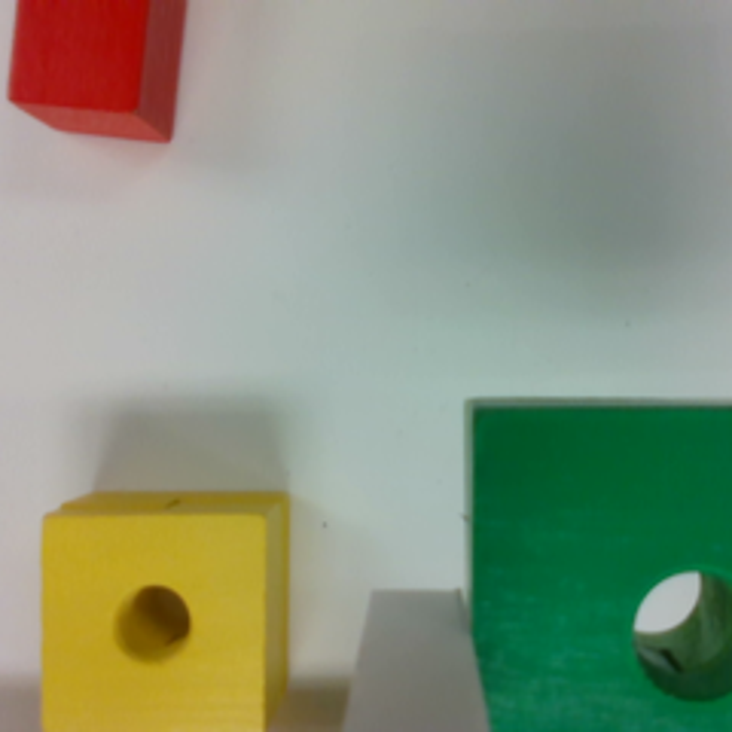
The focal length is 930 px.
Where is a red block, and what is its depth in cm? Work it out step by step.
Location: (99, 62)
Endpoints: (14, 57), (178, 72)
Apparent size = √((178 - 14)² + (72 - 57)²) = 165 px
True size ≈ 3.6 cm
Depth = focal length × true size / apparent size = 930 × 3.6 / 165 = 20.3 cm
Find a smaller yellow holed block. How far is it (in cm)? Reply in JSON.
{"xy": [163, 608], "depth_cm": 21.4}
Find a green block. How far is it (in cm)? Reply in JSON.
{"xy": [690, 535], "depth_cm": 10.9}
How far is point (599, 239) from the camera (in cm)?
22.7
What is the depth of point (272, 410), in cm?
22.7
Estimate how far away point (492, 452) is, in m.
0.109
